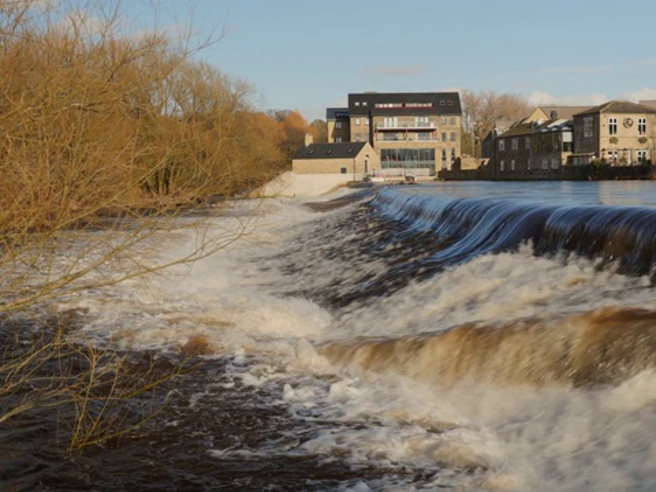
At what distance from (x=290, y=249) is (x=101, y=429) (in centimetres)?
1305

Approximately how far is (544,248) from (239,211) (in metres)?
25.8

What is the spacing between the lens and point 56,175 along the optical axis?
5.99 m

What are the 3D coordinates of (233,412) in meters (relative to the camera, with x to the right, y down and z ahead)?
(-0.64, 1.12, 5.64)

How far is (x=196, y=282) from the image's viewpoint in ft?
41.3

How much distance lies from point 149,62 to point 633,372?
185 inches

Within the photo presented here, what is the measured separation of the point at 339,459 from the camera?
464 cm

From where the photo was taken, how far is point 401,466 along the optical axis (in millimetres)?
4490

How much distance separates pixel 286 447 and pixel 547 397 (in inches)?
68.4

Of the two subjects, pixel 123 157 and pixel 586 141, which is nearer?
pixel 123 157

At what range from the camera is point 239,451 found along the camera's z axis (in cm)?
485

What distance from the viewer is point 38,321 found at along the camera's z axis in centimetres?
900

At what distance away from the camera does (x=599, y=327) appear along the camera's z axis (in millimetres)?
5875

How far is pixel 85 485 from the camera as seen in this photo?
433 centimetres

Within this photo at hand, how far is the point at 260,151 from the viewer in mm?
44126

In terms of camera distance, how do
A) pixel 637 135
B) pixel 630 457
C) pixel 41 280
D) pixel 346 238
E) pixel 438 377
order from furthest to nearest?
pixel 637 135, pixel 346 238, pixel 41 280, pixel 438 377, pixel 630 457

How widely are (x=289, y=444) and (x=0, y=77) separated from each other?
3234 mm

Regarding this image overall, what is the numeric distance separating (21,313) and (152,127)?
2.67 meters

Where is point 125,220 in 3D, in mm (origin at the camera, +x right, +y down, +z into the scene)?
(-1480, -185, 6156)

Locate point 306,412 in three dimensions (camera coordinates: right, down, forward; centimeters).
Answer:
(-14, 111, 559)

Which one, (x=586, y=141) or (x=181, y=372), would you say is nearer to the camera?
(x=181, y=372)

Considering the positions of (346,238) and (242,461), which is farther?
(346,238)

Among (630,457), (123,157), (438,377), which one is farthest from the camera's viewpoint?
(123,157)
